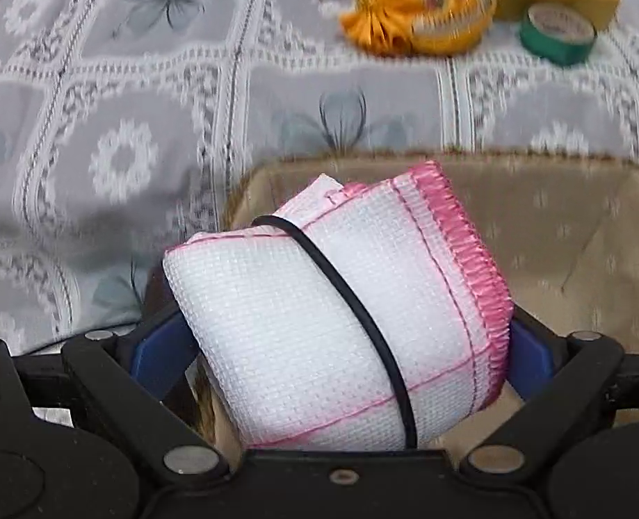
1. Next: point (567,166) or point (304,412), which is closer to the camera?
point (304,412)
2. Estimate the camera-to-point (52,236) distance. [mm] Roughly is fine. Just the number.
280
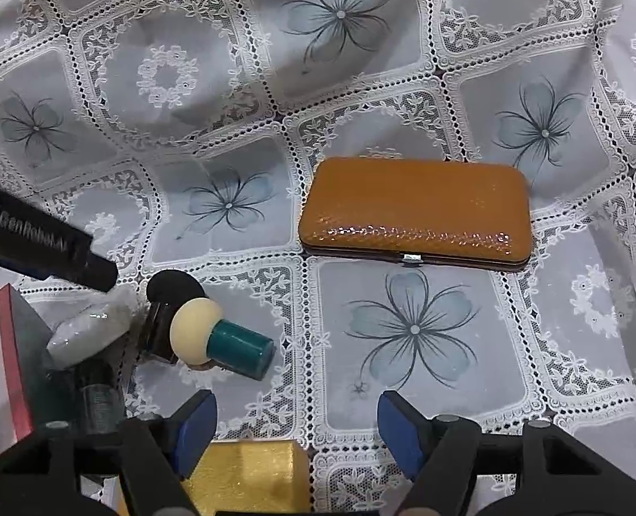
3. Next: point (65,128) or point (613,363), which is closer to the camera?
point (613,363)
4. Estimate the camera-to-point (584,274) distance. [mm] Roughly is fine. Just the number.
223
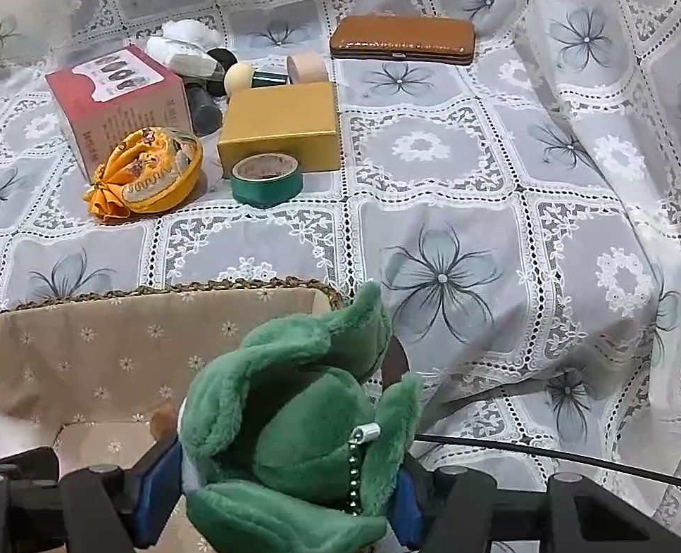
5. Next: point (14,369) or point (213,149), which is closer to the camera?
point (14,369)
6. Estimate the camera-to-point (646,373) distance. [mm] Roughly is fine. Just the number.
343
